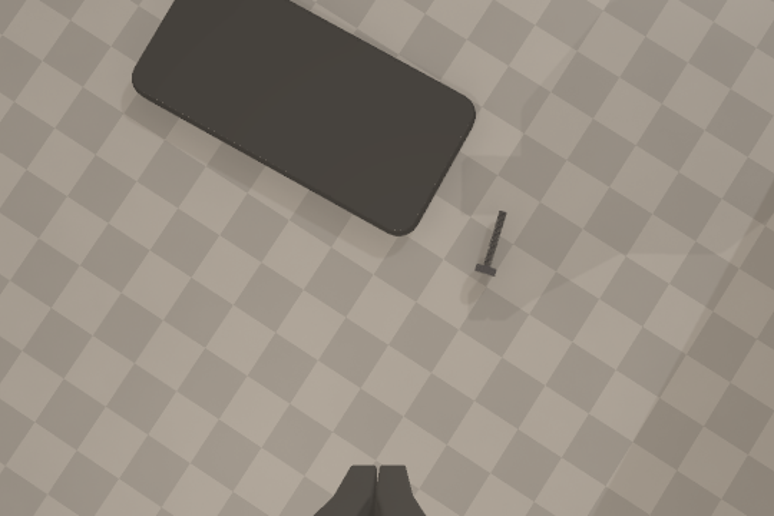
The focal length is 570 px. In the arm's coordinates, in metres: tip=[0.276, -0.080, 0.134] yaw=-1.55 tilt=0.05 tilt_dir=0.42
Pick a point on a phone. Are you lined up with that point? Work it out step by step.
Phone: pixel (308, 103)
Going straight down, the gripper lands at: (396, 406)
Gap right in the image ≈ -0.039 m
Gap up in the image ≈ 0.139 m
Image right, in the arm's axes = (cos(yaw), sin(yaw)) = (cos(-1.55), sin(-1.55)) = (0.021, -1.000)
Image up, in the arm's axes = (-sin(yaw), cos(yaw)) = (1.000, 0.021)
Move = gap right × image right + gap up × image up = -0.039 × (0.021, -1.000) + 0.139 × (1.000, 0.021) = (0.138, 0.042) m
Target = tip + move = (0.276, -0.080) + (0.138, 0.042) = (0.414, -0.038) m
Distance to move = √(0.138² + 0.042²) = 0.144 m
Lined up (within 0.02 m)? 0.144 ≥ 0.02, so no
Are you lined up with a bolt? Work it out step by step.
Bolt: pixel (492, 247)
Going straight down, the gripper lands at: (396, 406)
Gap right in the image ≈ 0.045 m
Gap up in the image ≈ 0.072 m
Image right, in the arm's axes = (cos(yaw), sin(yaw)) = (cos(-1.55), sin(-1.55)) = (0.021, -1.000)
Image up, in the arm's axes = (-sin(yaw), cos(yaw)) = (1.000, 0.021)
Move = gap right × image right + gap up × image up = 0.045 × (0.021, -1.000) + 0.072 × (1.000, 0.021) = (0.073, -0.043) m
Target = tip + move = (0.276, -0.080) + (0.073, -0.043) = (0.349, -0.123) m
Distance to move = √(0.073² + (-0.043)²) = 0.085 m
Lined up (within 0.02 m)? 0.085 ≥ 0.02, so no
